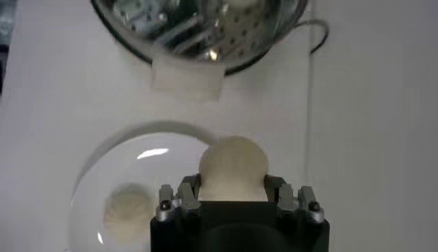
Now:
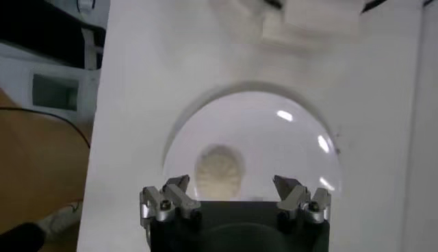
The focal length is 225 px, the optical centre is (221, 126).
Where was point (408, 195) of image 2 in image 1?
hidden
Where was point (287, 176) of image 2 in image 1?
hidden
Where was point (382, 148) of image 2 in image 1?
hidden
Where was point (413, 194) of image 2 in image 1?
hidden
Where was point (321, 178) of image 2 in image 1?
hidden
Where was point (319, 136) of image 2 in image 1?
hidden
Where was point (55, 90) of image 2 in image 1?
out of view
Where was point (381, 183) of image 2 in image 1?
hidden
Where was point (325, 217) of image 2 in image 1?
on the gripper
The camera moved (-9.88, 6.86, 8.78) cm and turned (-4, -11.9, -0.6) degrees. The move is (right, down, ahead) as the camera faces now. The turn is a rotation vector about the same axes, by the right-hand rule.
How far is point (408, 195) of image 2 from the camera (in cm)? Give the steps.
Same point in image 1: hidden, so can't triangulate
Depth by eye: about 42.4 cm
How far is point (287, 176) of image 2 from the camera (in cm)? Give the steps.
Same point in image 1: hidden, so can't triangulate
Depth by eye: about 40.0 cm
